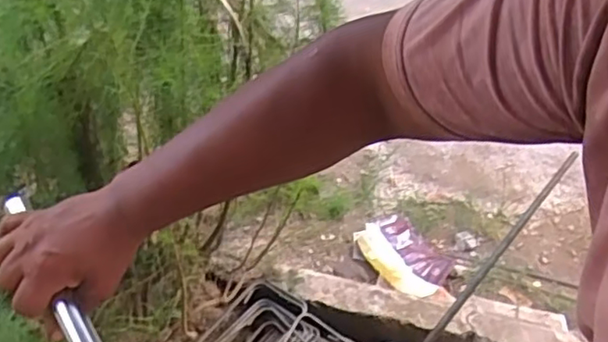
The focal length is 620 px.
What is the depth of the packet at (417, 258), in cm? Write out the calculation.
Endpoints: (365, 224), (440, 288)
Actual span ~ 27.7 cm
Apparent span = sqrt((440 - 365)**2 + (288 - 224)**2) = 99 px
Distance from the camera = focal length * actual span / apparent span = 620 * 27.7 / 99 = 173.5 cm
